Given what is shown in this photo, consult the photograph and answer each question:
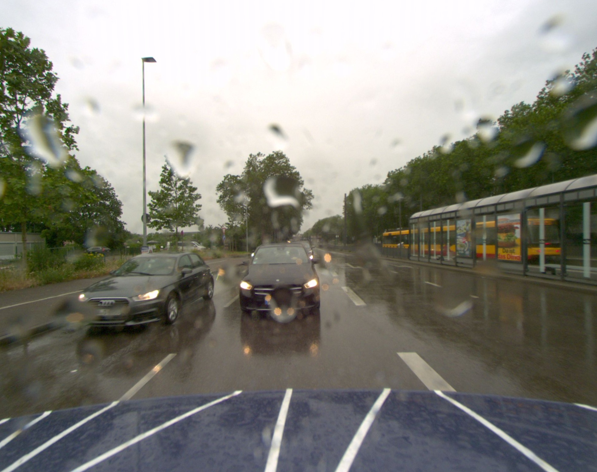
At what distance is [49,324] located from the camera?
18.9 ft

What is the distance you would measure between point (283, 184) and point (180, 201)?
91.9 feet

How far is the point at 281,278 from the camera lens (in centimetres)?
624

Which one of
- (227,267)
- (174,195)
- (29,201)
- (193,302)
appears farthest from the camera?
(174,195)

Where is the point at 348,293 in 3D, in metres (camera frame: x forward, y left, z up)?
(9.21, -1.56, -1.84)

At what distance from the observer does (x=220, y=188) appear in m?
55.0

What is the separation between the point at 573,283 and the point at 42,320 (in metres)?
13.8

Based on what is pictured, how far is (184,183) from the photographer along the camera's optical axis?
21569 millimetres

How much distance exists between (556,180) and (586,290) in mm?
35545

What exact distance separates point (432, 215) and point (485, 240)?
481 centimetres

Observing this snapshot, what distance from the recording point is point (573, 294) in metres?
7.94

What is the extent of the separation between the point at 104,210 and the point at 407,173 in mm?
55078

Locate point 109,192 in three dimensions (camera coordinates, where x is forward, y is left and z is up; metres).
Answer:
(52.37, 34.86, 7.96)

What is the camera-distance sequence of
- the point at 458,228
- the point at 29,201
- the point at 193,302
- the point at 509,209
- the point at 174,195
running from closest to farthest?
the point at 193,302, the point at 29,201, the point at 509,209, the point at 458,228, the point at 174,195

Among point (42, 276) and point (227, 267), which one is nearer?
point (42, 276)

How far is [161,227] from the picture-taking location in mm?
22045

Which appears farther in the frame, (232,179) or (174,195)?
(232,179)

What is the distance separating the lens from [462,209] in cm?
1433

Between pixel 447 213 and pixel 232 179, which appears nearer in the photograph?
pixel 447 213

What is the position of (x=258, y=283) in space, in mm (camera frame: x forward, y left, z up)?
(5951, 834, -990)

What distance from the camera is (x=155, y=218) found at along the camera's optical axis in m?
21.2

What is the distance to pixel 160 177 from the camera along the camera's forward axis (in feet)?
69.3

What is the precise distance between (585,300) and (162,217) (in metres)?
22.0
